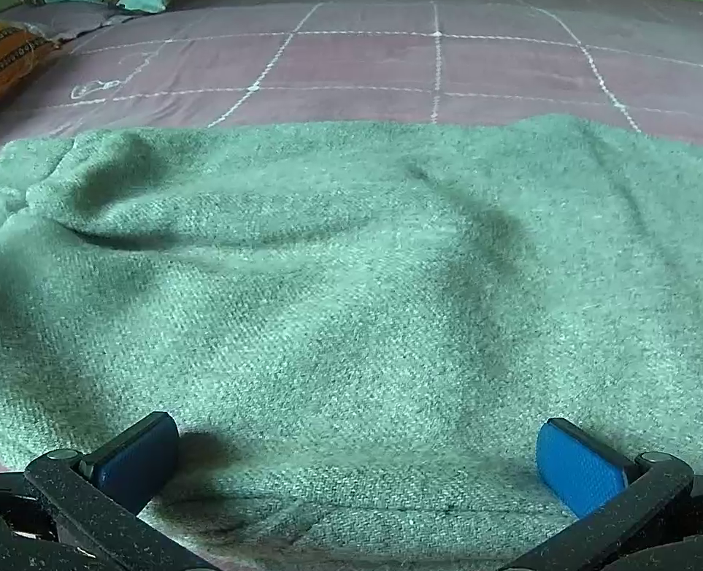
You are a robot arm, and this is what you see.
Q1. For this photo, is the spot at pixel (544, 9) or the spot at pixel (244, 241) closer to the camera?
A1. The spot at pixel (244, 241), I think.

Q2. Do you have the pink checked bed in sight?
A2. yes

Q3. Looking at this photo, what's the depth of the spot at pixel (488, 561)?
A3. That's 12.7 cm.

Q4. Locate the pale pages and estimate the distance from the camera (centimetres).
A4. The camera can't see the pale pages from here.

